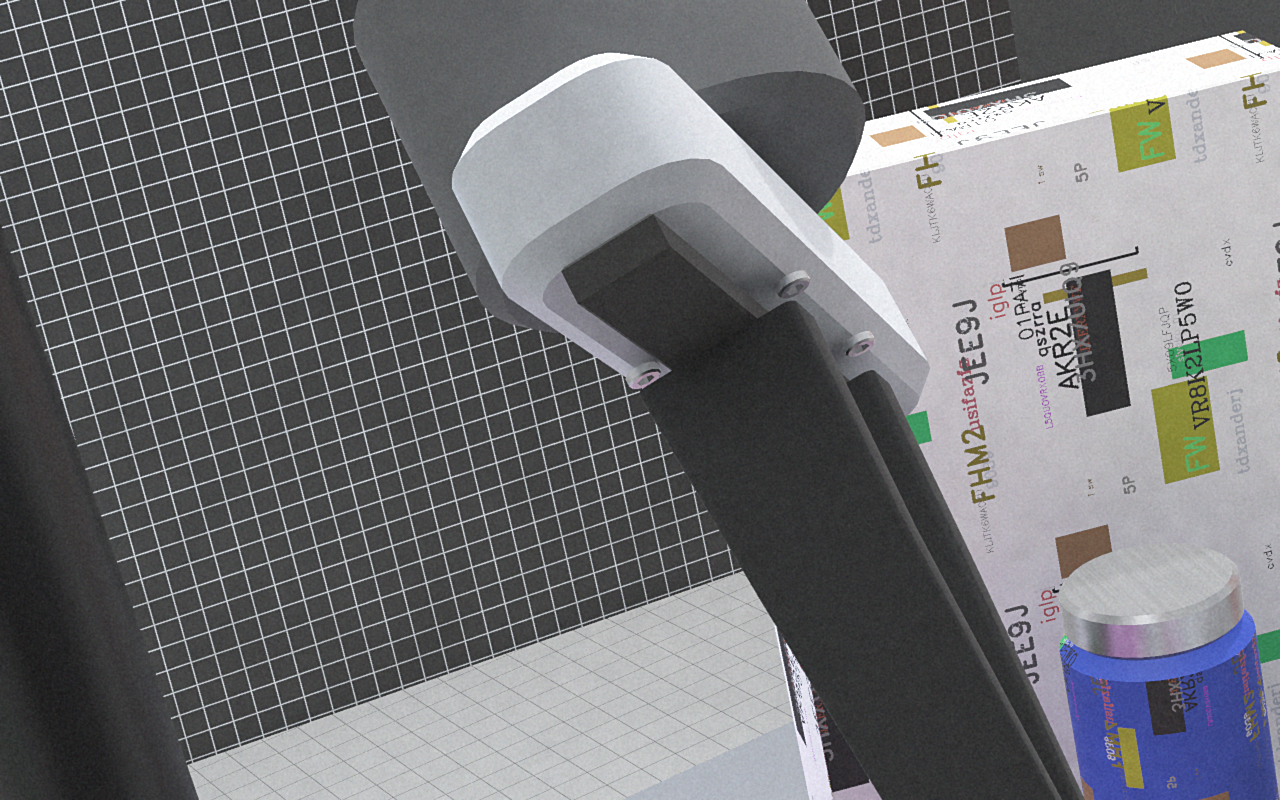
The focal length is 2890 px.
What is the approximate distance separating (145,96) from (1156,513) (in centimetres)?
217.0

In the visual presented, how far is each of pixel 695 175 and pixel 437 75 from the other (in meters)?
0.07

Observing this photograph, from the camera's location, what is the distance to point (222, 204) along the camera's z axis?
3.04 m

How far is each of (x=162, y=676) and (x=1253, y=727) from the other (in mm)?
2378

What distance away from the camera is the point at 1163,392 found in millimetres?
943

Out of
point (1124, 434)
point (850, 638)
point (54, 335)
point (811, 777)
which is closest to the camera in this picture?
point (850, 638)

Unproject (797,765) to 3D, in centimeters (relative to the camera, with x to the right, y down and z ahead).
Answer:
(6.3, 14.7, 115.9)

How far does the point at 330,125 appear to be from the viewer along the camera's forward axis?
10.061 feet

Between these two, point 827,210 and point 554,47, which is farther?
point 827,210

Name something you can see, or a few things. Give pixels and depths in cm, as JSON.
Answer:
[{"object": "jar", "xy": [1165, 678], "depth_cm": 87.3}]

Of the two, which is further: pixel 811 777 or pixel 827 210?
pixel 811 777

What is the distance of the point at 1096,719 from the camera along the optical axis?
0.89m

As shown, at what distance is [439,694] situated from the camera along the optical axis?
10.594ft

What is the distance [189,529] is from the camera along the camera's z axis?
122.86 inches

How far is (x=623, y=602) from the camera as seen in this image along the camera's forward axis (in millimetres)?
3336

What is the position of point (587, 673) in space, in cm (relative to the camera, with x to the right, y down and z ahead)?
(-5.8, 30.3, 320.3)

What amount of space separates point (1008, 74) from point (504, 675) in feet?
2.97

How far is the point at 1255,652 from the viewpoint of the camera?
0.89 meters
